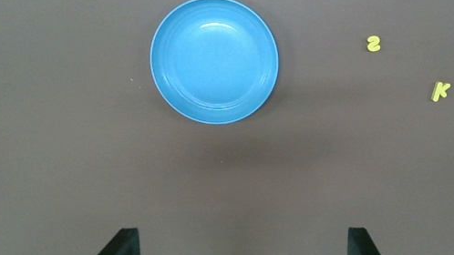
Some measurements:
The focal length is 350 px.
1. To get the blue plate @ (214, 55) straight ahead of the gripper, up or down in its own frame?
Up.
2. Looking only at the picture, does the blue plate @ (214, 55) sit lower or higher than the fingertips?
Higher.
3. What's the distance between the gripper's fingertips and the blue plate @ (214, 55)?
About 42.4 centimetres.
